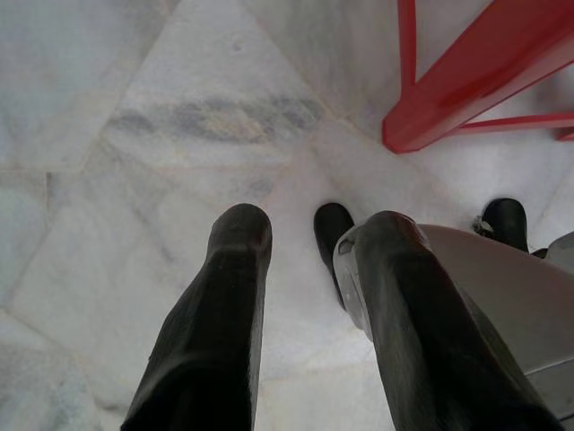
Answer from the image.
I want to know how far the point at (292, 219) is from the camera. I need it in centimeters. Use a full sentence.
Measured from the camera, the point at (292, 219) is 63.4 centimeters away.

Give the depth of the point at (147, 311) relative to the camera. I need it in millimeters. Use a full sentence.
In this image, the depth of the point at (147, 311) is roughly 665 millimeters.

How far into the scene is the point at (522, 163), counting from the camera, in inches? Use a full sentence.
The distance from the camera to the point at (522, 163) is 23.9 inches.

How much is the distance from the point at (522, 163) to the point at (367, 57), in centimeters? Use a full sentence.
distance from the point at (522, 163) to the point at (367, 57) is roughly 31.7 centimeters

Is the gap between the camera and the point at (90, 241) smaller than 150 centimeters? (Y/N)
Y

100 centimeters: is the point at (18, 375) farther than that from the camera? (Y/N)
N

